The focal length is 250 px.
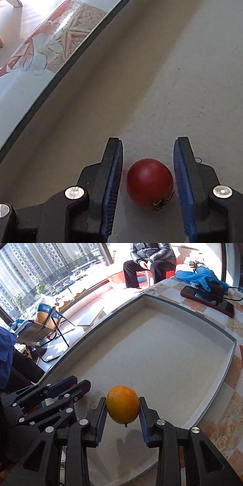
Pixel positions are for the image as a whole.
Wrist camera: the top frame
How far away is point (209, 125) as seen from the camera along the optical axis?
14.6 centimetres

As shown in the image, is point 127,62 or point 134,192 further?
point 127,62

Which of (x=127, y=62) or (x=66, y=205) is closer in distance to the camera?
(x=66, y=205)

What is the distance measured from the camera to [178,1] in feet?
0.623

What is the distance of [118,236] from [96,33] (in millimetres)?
115

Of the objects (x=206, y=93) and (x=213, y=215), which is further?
(x=206, y=93)

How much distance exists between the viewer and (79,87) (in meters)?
0.152

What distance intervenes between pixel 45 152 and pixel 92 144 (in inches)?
1.13

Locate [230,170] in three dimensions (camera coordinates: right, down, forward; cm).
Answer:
(6.2, 3.0, 13.4)

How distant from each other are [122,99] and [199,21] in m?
0.094

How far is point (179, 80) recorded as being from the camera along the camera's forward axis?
6.25 inches

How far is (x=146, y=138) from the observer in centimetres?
14.4

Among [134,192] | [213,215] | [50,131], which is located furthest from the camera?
[50,131]

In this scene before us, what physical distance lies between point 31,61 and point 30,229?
12.5 cm

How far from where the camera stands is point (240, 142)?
0.463 feet

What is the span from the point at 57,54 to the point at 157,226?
0.419 feet

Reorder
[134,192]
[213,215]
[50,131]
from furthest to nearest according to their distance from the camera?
[50,131], [134,192], [213,215]

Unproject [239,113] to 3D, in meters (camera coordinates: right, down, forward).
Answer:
(0.076, -0.004, 0.149)

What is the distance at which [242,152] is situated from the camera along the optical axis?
13.8cm

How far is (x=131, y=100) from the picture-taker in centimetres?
15.4

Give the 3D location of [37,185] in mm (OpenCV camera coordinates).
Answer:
(-48, 38, 135)

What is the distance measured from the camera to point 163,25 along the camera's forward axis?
0.179 meters

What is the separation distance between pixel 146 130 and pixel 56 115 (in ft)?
0.176
